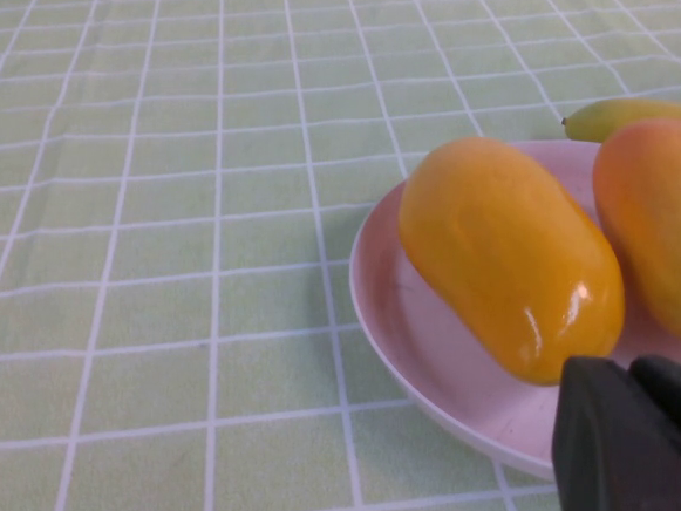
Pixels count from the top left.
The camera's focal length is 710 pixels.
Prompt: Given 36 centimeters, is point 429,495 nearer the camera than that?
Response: yep

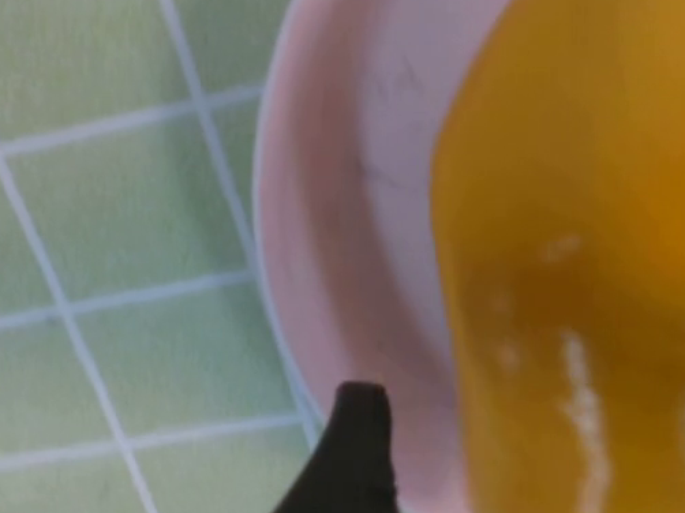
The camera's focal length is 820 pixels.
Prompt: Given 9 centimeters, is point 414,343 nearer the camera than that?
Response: nope

